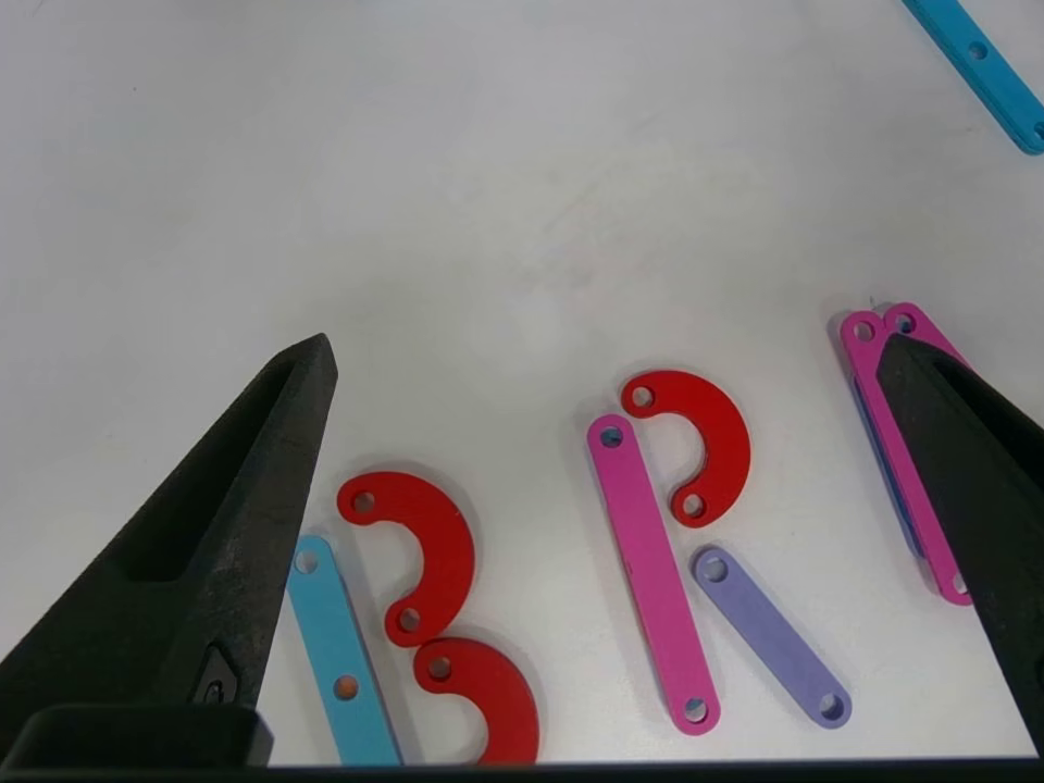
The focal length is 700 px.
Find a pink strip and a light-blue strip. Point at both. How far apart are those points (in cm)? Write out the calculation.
Pink strip: pixel (634, 514), depth: about 28.7 cm
Light-blue strip: pixel (359, 721), depth: about 26.5 cm
Gap in the image plane: about 13.0 cm
Depth gap = 28.7 - 26.5 = 2.2 cm
Total distance = sqrt(gap in the image plane^2 + depth gap^2) = sqrt(13.0^2 + 2.2^2) = 13.2 cm
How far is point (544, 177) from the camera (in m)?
0.325
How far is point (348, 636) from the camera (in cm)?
27.0
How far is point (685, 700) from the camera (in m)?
0.274
